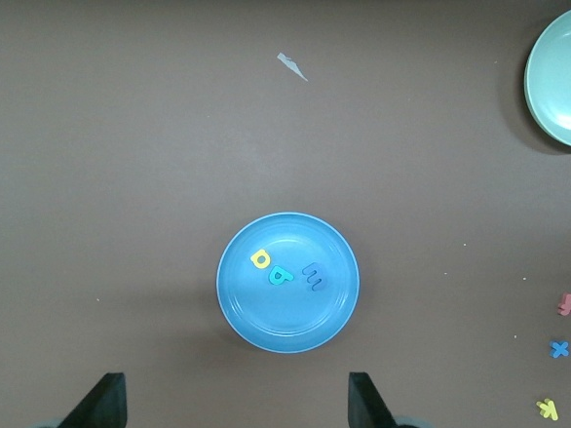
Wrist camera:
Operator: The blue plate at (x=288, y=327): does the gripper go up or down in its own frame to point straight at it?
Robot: It's down in the gripper's frame.
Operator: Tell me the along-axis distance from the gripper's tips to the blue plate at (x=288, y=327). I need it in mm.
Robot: Approx. 371mm.
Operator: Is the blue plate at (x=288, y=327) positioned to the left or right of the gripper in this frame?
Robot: That's right.
